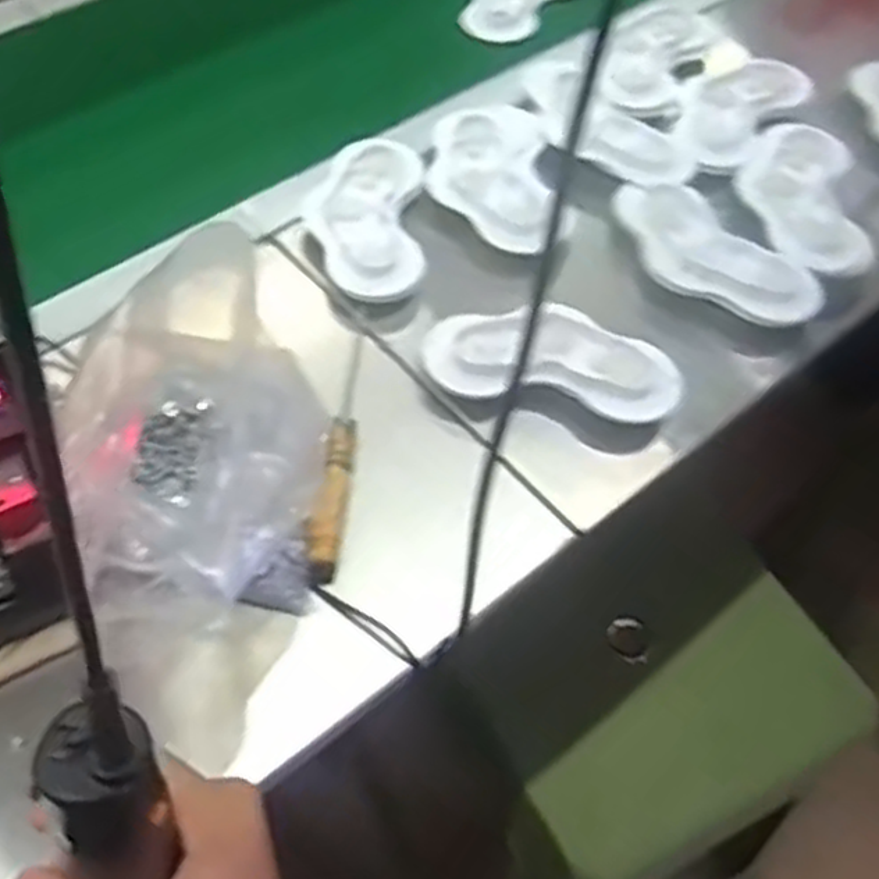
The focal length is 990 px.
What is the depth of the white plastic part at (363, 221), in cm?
69.0
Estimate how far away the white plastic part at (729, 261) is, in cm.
65.6
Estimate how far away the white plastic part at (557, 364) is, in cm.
59.9
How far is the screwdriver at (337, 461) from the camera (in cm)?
56.5
